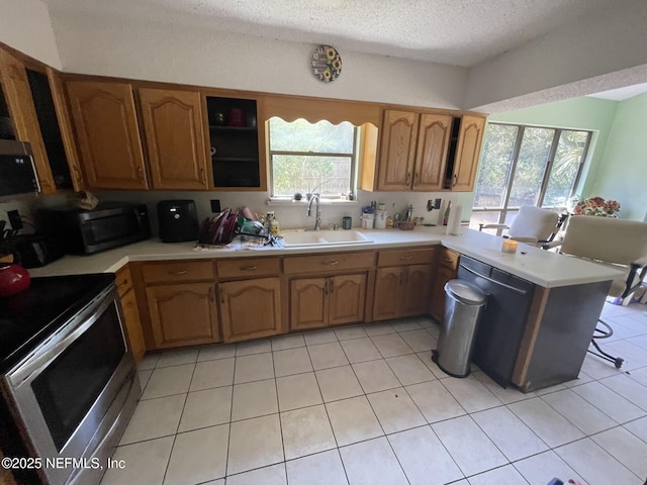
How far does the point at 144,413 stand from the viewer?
1.66 m

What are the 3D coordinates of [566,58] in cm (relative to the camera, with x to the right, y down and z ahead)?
(165, -125, 178)

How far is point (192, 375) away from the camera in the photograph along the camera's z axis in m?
1.97

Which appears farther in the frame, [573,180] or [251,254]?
[573,180]

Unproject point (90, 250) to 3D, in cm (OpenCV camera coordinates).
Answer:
(-157, 5, 176)

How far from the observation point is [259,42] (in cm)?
209

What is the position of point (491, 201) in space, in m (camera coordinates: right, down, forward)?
(2.42, -0.59, 3.77)

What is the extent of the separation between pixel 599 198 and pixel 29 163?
601 centimetres

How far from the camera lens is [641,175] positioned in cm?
353

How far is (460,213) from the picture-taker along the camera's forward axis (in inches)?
99.7

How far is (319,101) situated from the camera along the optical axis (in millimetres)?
2271

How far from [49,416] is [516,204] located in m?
5.02

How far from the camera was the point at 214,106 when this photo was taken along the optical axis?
2.24 metres

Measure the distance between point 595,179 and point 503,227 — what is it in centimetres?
241

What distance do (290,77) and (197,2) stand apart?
0.75 m

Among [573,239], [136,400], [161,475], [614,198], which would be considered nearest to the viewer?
[161,475]

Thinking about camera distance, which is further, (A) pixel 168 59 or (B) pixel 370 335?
(B) pixel 370 335

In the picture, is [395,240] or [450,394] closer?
[450,394]

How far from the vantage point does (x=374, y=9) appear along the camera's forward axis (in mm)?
1674

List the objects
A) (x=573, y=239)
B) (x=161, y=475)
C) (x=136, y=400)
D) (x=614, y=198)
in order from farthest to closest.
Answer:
1. (x=614, y=198)
2. (x=573, y=239)
3. (x=136, y=400)
4. (x=161, y=475)

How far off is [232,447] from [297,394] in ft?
1.62

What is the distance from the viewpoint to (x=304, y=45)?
2176 millimetres

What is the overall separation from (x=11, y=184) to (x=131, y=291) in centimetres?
88
